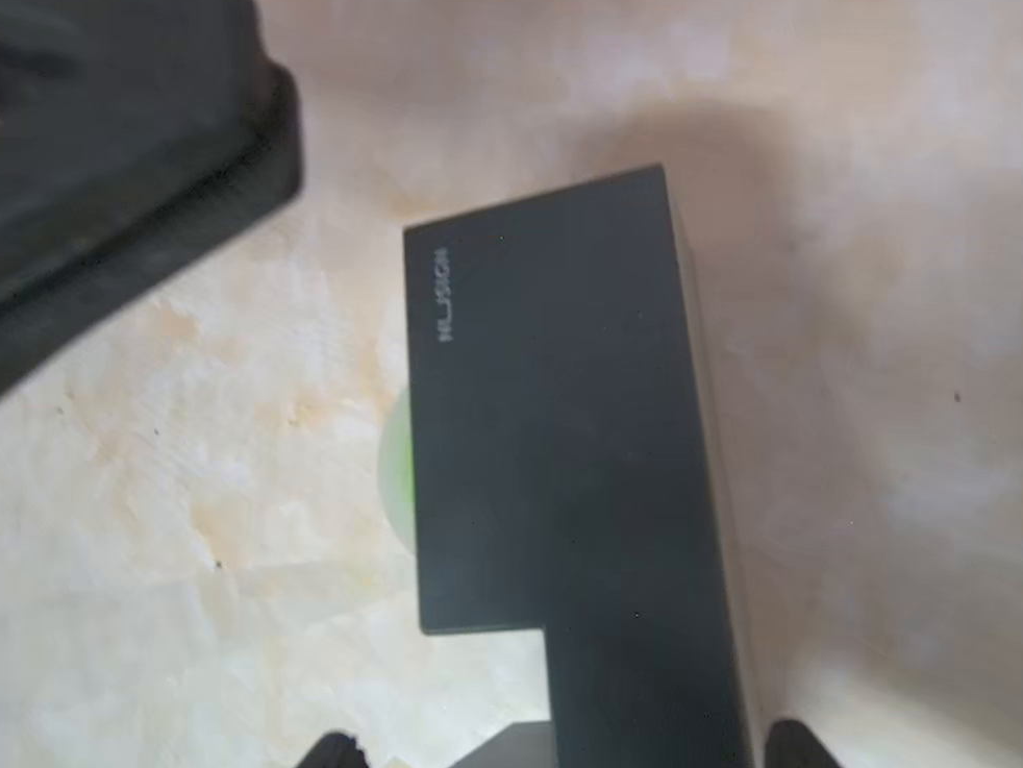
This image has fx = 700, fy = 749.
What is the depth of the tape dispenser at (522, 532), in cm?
13.4
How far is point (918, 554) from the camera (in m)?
0.139
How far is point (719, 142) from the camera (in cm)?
17.7
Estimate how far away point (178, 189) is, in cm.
7.5
